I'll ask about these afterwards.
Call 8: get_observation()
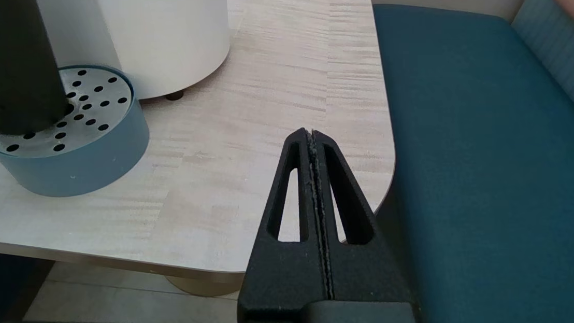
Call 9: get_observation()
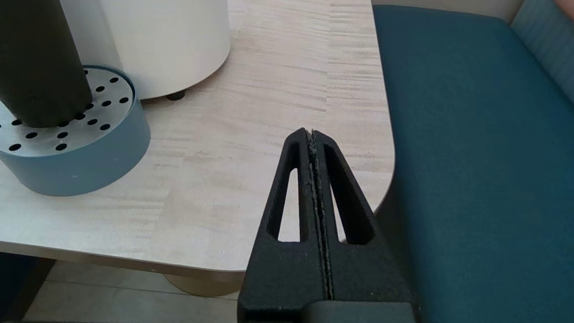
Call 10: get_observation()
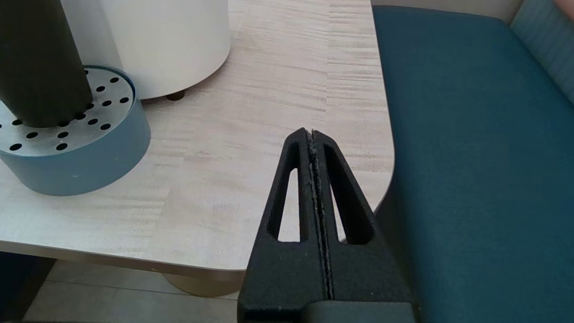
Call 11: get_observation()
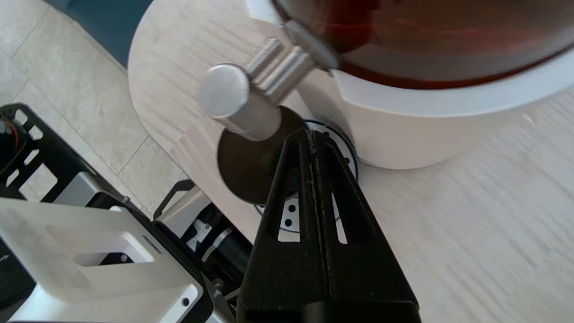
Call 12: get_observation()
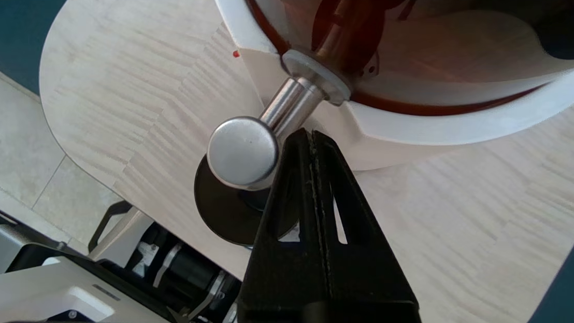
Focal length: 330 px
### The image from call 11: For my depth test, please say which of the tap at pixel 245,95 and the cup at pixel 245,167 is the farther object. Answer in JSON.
{"answer": "cup"}

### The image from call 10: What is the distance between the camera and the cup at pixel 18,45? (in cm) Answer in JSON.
{"answer_cm": 20.8}

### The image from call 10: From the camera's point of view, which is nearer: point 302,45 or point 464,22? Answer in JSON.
{"answer": "point 302,45"}

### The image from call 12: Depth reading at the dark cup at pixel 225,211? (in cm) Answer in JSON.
{"answer_cm": 21.8}

